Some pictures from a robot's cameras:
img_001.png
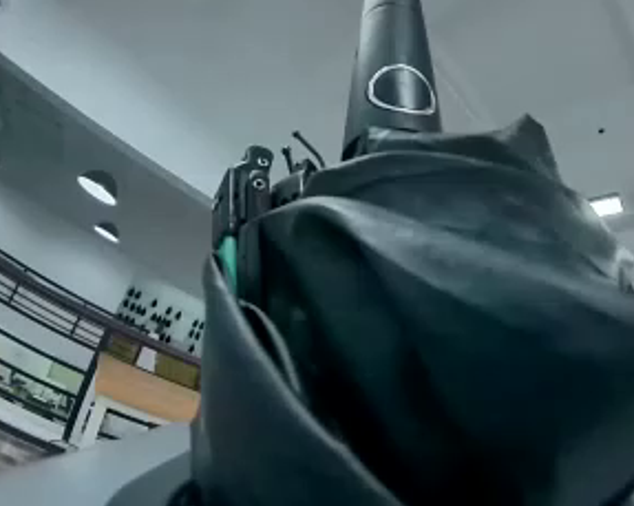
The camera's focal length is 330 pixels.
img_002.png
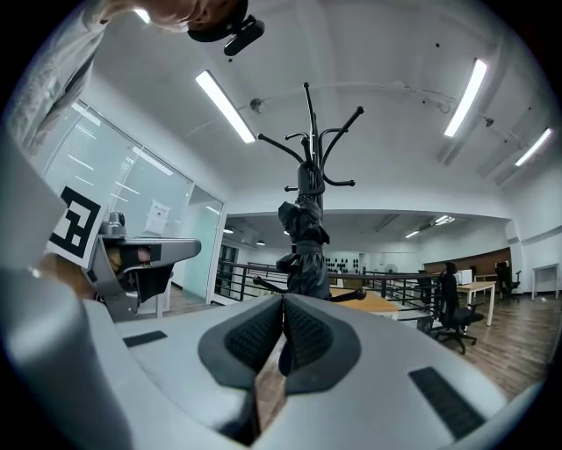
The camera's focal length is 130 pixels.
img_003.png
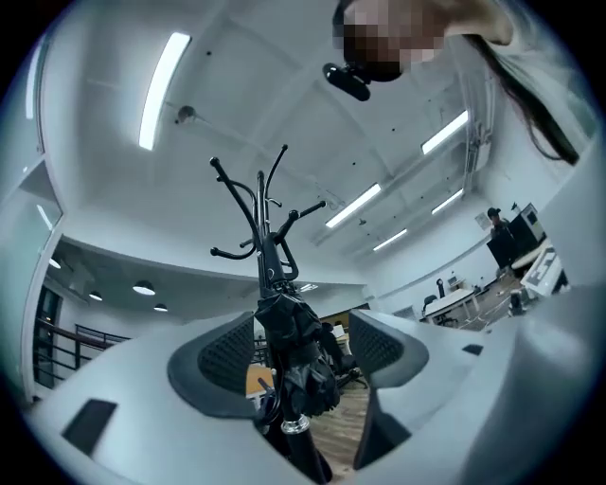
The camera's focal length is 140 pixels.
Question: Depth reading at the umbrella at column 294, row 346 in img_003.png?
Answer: around 0.20 m

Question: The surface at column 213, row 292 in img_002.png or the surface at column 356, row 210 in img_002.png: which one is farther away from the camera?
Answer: the surface at column 213, row 292 in img_002.png

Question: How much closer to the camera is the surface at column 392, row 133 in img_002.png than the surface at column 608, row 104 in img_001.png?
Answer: 0.40 m

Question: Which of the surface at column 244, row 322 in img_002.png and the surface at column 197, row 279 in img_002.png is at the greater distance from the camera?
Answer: the surface at column 197, row 279 in img_002.png

